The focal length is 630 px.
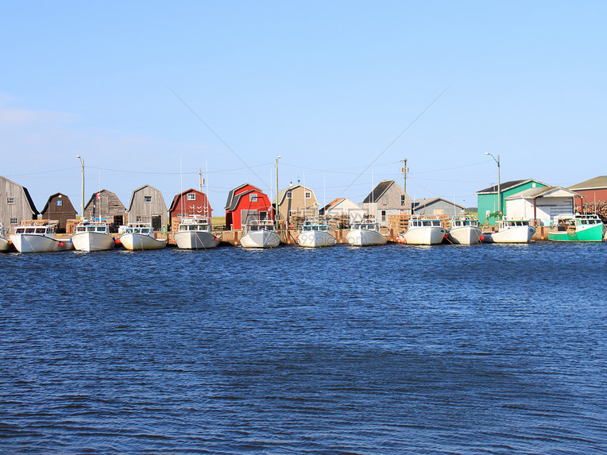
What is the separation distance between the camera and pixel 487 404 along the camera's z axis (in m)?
12.2

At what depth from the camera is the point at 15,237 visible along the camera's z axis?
56.7m

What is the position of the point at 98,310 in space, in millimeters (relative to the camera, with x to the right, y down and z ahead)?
(-7945, 3242, 24498)

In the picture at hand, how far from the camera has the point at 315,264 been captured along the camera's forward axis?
1812 inches

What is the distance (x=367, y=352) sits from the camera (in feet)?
54.6

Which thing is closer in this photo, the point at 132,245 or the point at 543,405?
the point at 543,405

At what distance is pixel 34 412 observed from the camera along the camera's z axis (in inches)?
476

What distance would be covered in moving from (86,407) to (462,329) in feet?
38.8

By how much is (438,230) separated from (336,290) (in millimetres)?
33071

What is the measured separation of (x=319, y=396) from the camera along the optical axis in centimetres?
1286

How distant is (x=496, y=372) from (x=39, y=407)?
32.5 feet

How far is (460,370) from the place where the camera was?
14691 mm

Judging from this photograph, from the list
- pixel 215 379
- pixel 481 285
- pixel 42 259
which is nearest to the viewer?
pixel 215 379

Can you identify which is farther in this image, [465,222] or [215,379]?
[465,222]

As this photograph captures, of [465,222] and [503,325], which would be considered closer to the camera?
[503,325]

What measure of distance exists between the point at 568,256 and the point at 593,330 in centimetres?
3251

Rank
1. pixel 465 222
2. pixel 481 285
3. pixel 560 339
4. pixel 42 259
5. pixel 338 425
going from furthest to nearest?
pixel 465 222
pixel 42 259
pixel 481 285
pixel 560 339
pixel 338 425

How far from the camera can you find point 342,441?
10.4 m

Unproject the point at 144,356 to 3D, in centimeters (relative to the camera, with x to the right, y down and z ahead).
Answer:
(-418, 340, 1653)

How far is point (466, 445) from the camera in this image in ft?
33.2

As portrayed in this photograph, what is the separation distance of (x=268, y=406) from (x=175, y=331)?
8.44m

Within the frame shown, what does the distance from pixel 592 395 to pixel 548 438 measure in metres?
2.86

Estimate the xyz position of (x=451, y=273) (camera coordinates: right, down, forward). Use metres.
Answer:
(8.94, 2.78, 37.90)
